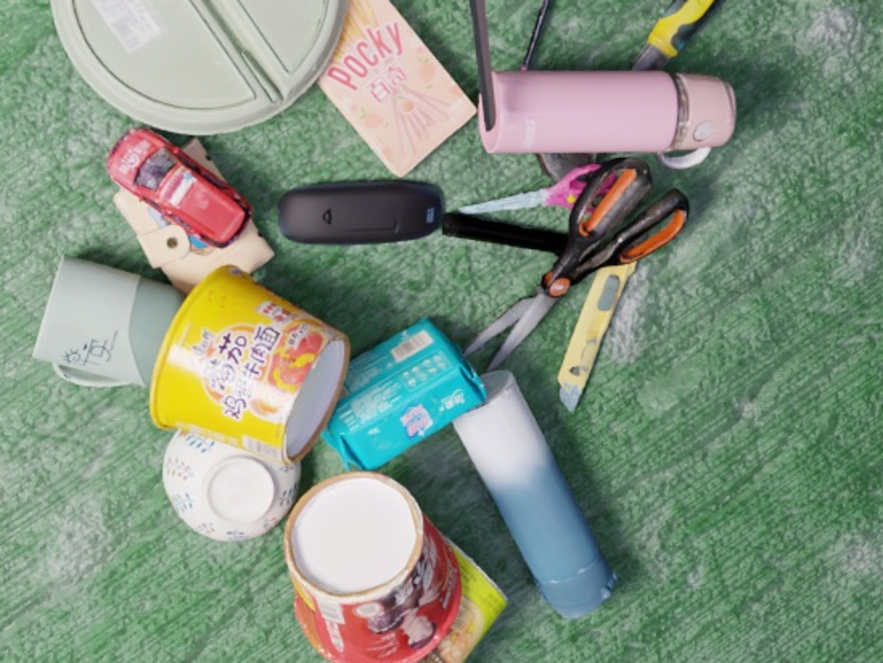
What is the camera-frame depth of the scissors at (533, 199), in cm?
120.9
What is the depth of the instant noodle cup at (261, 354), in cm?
112.8
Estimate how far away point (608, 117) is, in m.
1.142
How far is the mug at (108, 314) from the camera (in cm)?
115.2
